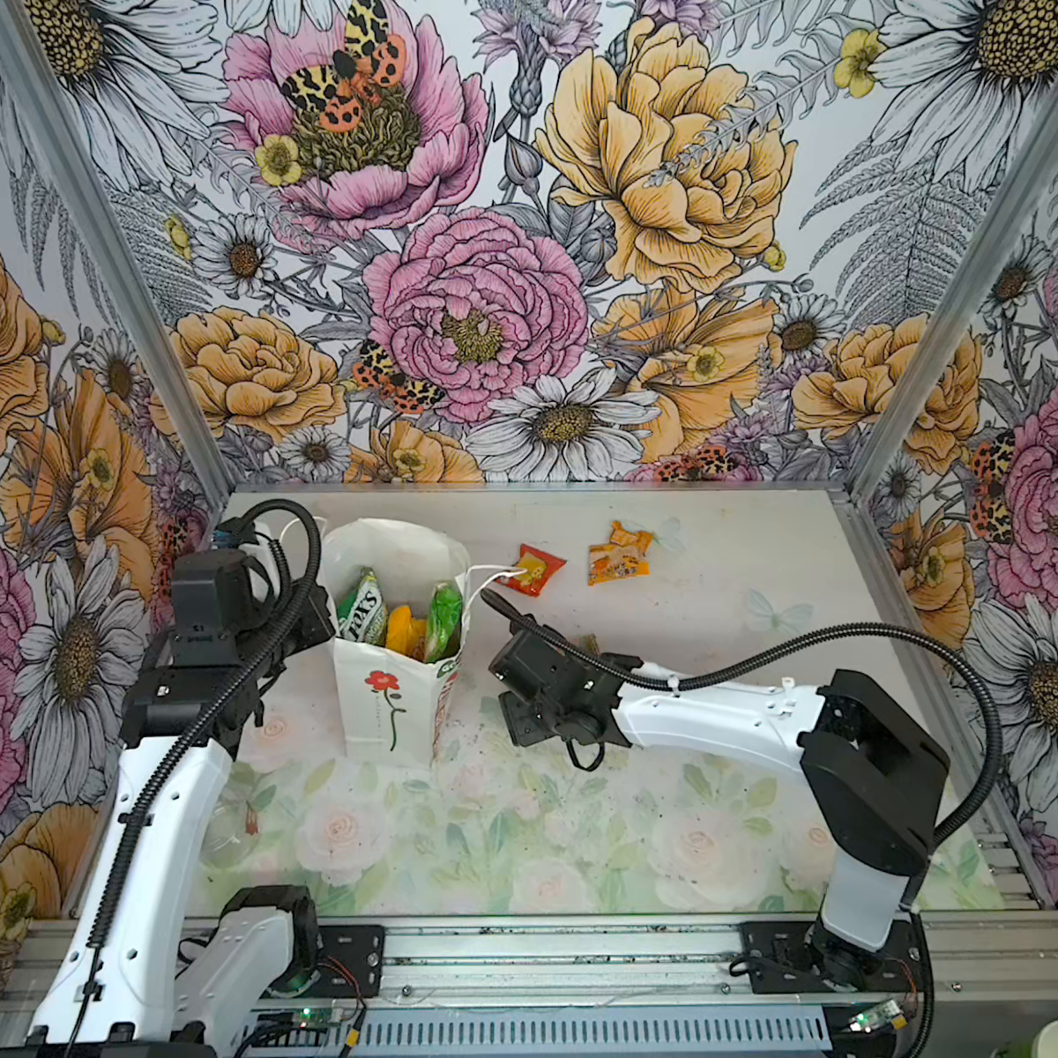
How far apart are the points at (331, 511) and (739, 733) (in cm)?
86.9
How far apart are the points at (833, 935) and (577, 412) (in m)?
0.810
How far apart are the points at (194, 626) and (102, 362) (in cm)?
57.7
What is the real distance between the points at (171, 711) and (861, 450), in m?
1.187
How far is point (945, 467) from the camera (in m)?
1.048
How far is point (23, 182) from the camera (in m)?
0.759
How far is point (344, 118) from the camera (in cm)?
81.1
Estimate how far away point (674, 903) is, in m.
0.799
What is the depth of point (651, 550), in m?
1.128
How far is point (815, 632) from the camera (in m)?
0.520
